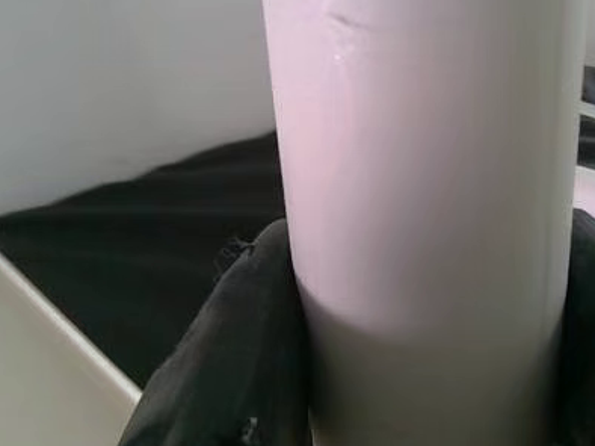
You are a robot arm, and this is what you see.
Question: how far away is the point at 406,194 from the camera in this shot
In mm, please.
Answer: Somewhere near 60 mm.

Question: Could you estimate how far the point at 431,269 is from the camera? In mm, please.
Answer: It's about 62 mm away.

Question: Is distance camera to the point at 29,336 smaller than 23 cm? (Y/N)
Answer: N

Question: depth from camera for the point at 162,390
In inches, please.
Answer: Looks like 2.5 in.

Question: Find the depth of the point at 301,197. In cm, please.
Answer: About 6.9 cm.

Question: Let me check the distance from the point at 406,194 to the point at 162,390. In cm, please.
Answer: The distance is about 3.1 cm.

